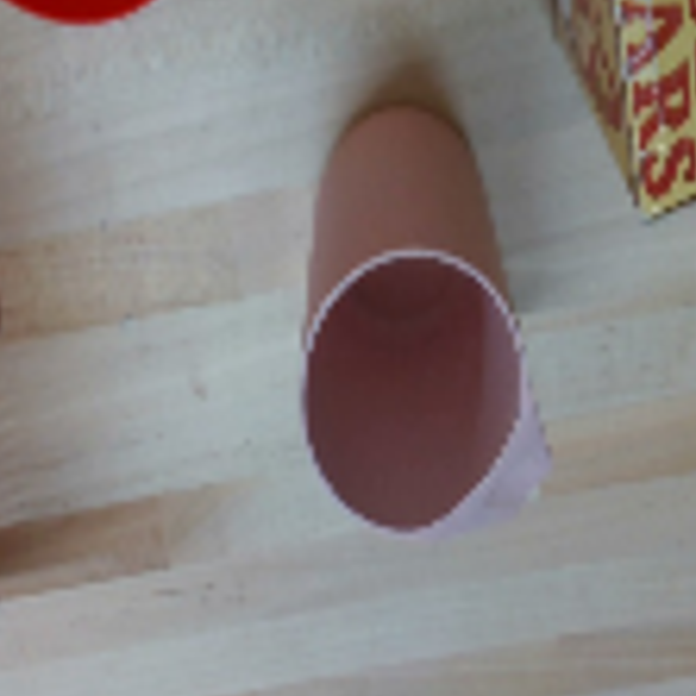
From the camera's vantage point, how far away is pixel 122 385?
0.350 metres

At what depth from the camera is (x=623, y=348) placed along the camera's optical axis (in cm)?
33.9

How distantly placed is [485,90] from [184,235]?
130mm

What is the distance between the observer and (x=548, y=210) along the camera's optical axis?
0.318 m

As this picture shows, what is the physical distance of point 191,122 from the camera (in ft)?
1.013

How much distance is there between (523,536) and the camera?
1.226 ft

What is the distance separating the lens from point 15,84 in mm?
305

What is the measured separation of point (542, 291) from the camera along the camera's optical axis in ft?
1.084

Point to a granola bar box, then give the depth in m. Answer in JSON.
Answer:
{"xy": [667, 72], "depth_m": 0.185}

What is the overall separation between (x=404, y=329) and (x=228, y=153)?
3.55 inches

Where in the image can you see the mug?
[416,366]

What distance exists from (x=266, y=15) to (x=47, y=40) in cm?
8.3

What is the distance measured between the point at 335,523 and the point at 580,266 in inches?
5.71

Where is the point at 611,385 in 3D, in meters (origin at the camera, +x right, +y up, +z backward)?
(0.118, -0.013, -0.346)

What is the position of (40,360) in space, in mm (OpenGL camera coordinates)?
(-134, -4, -346)

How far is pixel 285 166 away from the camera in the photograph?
31.4 cm
